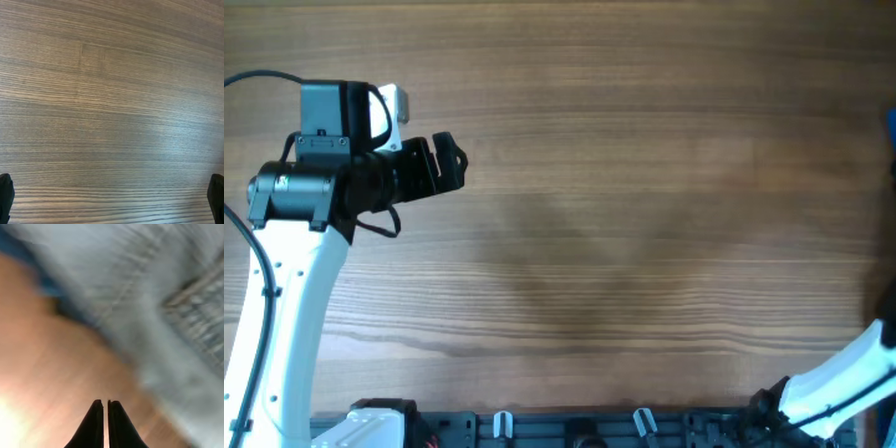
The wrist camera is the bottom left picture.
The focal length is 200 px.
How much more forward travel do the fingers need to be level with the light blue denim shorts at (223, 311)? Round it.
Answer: 2 cm
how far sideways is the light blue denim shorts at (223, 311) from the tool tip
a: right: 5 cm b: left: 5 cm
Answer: a
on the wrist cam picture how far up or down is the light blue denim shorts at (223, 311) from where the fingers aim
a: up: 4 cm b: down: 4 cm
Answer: a
